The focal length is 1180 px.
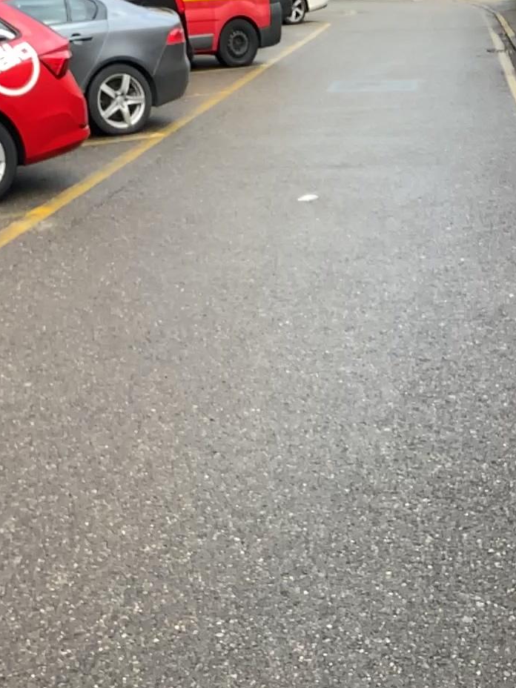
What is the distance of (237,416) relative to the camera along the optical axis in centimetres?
409

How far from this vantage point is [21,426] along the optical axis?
13.4ft

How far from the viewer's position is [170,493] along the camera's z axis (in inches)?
140

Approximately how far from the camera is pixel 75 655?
2.76m

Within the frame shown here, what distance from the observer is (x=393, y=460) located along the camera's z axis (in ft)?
12.2

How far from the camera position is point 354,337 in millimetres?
4770

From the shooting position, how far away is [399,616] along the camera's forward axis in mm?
2863

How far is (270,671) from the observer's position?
8.75 ft
